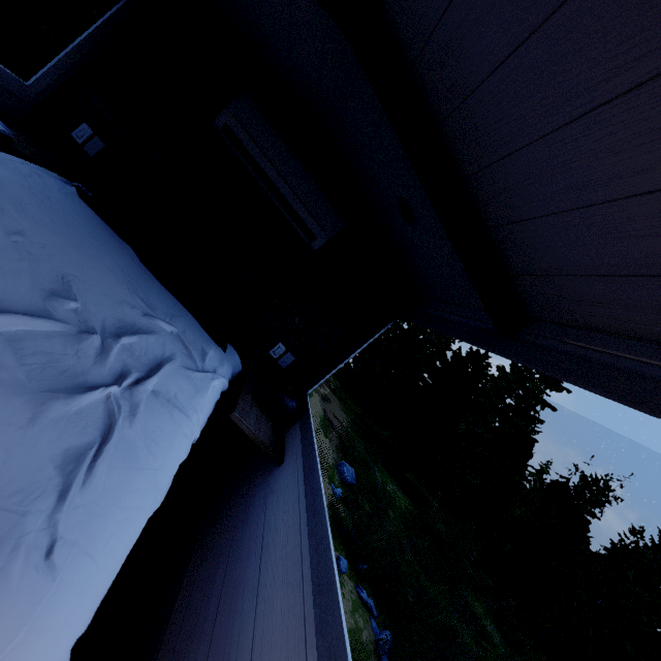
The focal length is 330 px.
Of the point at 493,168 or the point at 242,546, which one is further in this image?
the point at 242,546

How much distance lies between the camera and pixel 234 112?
2262mm

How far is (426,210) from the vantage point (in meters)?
1.74

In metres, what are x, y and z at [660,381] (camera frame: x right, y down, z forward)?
(0.88, 0.14, 0.88)

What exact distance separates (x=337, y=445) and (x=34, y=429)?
66.7 feet

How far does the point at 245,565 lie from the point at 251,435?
65cm

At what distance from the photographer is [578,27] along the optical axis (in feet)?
2.27

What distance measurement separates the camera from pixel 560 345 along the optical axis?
4.05ft

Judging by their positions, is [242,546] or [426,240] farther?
[426,240]

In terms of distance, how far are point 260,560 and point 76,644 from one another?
2.34 ft

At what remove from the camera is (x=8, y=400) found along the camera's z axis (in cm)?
79

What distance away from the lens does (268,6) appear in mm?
1699

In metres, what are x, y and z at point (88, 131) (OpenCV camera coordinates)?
(-1.71, -1.40, 2.33)

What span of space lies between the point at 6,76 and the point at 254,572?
3049 mm

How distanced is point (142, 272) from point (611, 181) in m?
2.27

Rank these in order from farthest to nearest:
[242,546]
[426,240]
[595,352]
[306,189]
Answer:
[306,189]
[426,240]
[242,546]
[595,352]

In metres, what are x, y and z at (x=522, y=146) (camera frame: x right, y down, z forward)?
(0.57, -0.55, 0.98)

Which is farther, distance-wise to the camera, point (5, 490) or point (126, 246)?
point (126, 246)

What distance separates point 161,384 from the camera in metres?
1.37

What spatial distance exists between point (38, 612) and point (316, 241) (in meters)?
2.28

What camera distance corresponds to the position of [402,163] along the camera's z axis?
5.51 ft

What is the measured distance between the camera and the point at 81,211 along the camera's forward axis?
1946 millimetres

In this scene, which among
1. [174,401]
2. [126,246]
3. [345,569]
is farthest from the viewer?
[345,569]
